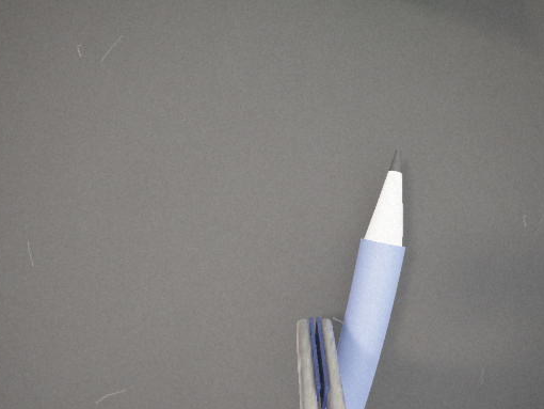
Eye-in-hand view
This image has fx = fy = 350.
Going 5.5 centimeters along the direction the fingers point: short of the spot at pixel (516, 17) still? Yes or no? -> yes
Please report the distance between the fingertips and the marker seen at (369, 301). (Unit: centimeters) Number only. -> 1.8
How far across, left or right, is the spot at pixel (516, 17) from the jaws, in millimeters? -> right: 100
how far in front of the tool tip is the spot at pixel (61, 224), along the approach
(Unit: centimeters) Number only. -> 0.9
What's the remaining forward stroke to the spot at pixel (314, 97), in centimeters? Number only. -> 3.5
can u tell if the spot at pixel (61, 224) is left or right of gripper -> left
